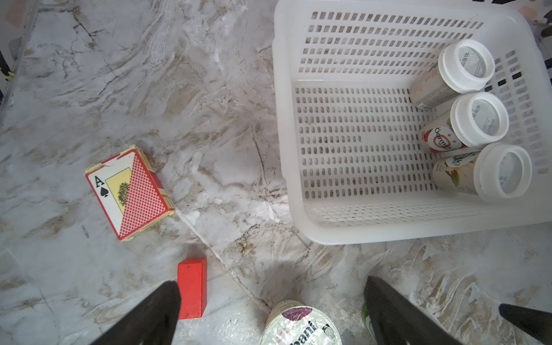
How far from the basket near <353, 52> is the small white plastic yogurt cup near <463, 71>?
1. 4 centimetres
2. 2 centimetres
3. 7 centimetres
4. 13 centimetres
4.
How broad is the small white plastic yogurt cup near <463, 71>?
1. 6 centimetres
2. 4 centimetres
1.
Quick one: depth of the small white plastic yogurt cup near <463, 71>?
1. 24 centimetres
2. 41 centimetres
1.
